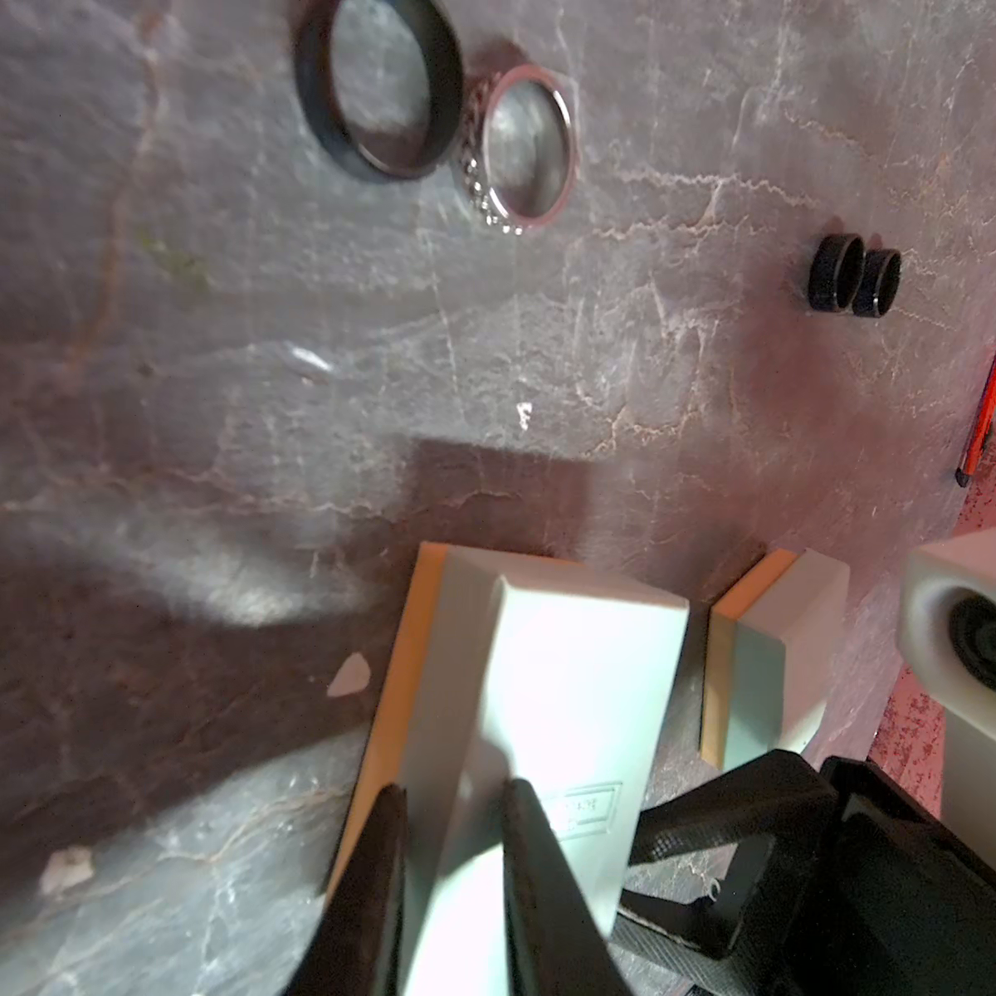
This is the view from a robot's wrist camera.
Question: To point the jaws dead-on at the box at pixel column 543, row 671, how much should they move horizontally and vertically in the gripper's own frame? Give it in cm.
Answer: right by 1.5 and up by 2.1

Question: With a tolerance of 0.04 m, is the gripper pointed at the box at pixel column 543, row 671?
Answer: Yes.

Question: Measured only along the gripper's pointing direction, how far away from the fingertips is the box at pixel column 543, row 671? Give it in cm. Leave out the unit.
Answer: 0.8

